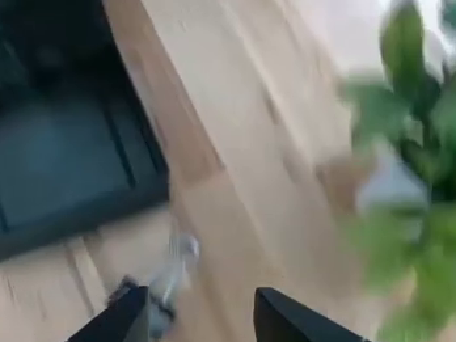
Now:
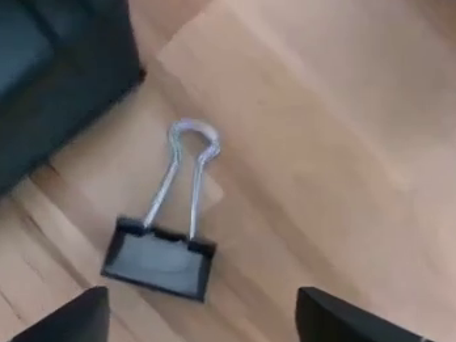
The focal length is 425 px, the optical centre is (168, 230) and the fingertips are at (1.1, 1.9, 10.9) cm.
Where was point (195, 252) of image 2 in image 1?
[164, 311]
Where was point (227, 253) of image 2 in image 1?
[181, 319]
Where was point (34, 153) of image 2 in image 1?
[91, 224]
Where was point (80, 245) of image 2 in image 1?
[96, 283]
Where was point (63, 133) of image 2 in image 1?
[111, 217]
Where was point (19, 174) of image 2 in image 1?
[75, 231]
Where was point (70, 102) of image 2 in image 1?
[122, 205]
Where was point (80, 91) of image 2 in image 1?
[129, 202]
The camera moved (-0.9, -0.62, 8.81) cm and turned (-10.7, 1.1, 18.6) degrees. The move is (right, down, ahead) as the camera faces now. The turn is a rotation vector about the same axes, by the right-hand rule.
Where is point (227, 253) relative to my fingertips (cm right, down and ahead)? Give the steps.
In image 1: (181, 319)
Lens distortion: small
Corrected for the turn = (181, 319) rotated by (10.7, -1.1, -18.6) degrees = (187, 232)
Disparity in x = 187 - 227 = -40 px
Pixels from centre = 187 - 168 = 19 px
Depth = (focal length * move right - pixels from centre * move ahead) / disparity = (425 * (-0.9) - 19 * 8.81) / (-40) = (-382.5 - 167.39) / (-40) = -549.89 / (-40) = 13.7 cm
Right of the camera = (x - centre x) * depth / focal length = (227 - 168) * 13.7 / 425 = 1.9 cm
Down from the camera = (y - centre y) * depth / focal length = (253 - 230) * 13.7 / 425 = 0.7 cm
From the fingertips = (right, down, depth) - fingertips = (1.9, 0.7, 13.7) - (1.1, 1.9, 10.9) = (0.8, -1.2, 2.8) cm
Between the fingers? no
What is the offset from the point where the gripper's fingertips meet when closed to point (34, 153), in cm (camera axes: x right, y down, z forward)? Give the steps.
In image 1: (91, 224)
Lens distortion: small
Corrected for the turn = (91, 224) rotated by (10.7, -1.1, -18.6) degrees = (71, 172)
Disparity in x = 71 - 34 = 37 px
Pixels from centre = 71 - 168 = -97 px
Depth = (focal length * move right - pixels from centre * move ahead) / disparity = (425 * (-0.9) - (-97) * 8.81) / 37 = (-382.5 - (-854.57)) / 37 = 472.07 / 37 = 12.8 cm
Right of the camera = (x - centre x) * depth / focal length = (34 - 168) * 12.8 / 425 = -4.0 cm
Down from the camera = (y - centre y) * depth / focal length = (153 - 230) * 12.8 / 425 = -2.3 cm
From the fingertips = (right, down, depth) - fingertips = (-4.0, -2.3, 12.8) - (1.1, 1.9, 10.9) = (-5.1, -4.2, 1.9) cm
Between the fingers? no
